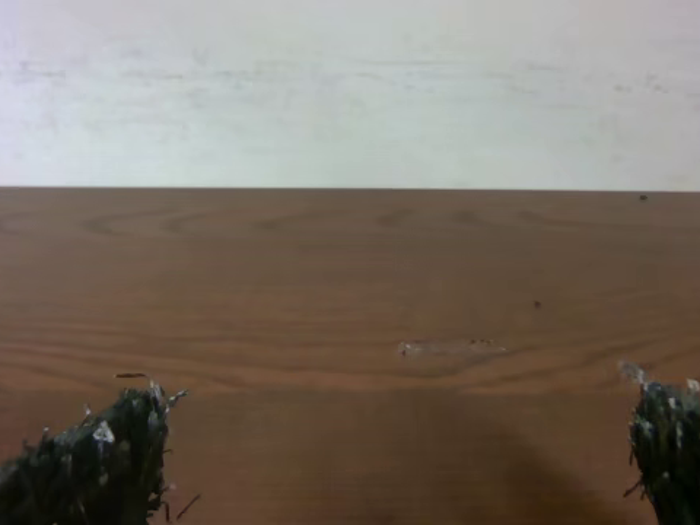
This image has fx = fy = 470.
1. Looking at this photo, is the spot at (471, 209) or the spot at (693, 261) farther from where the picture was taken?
The spot at (471, 209)
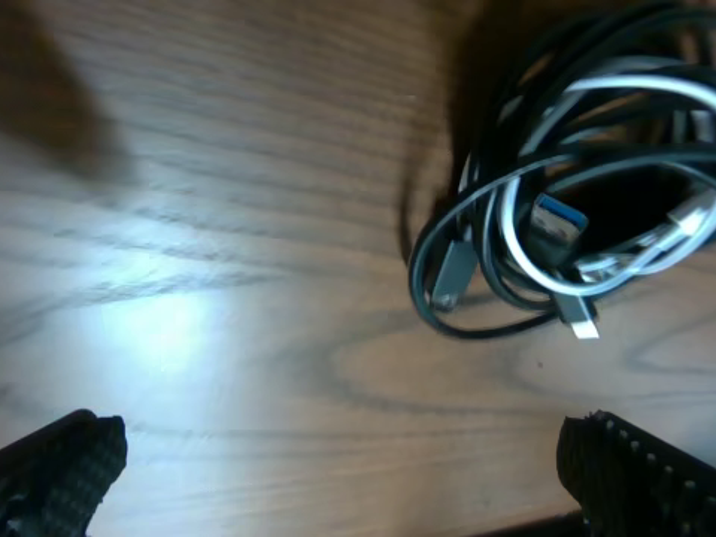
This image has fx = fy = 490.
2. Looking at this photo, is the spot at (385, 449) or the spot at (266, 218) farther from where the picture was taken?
The spot at (385, 449)
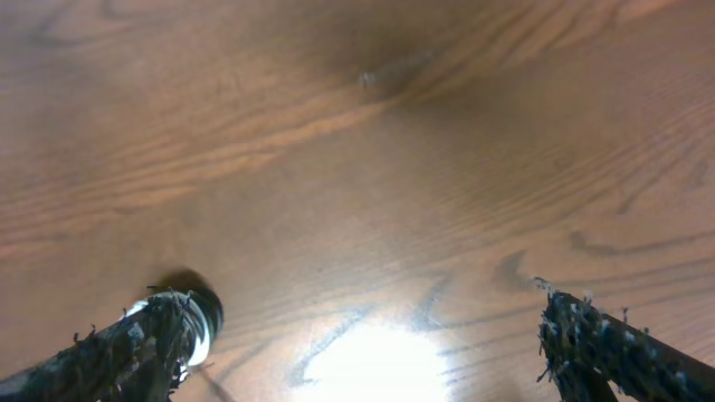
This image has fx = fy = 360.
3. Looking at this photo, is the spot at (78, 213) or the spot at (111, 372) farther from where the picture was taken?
The spot at (78, 213)
